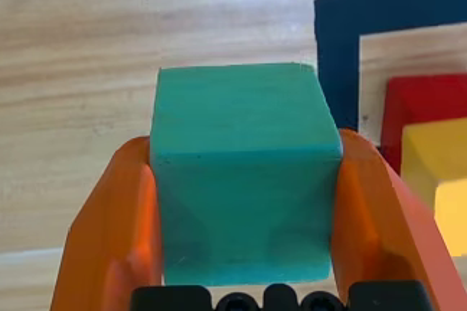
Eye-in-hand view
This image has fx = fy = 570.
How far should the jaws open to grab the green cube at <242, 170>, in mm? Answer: 39 mm.
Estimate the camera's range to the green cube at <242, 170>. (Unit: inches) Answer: 4.8 in.
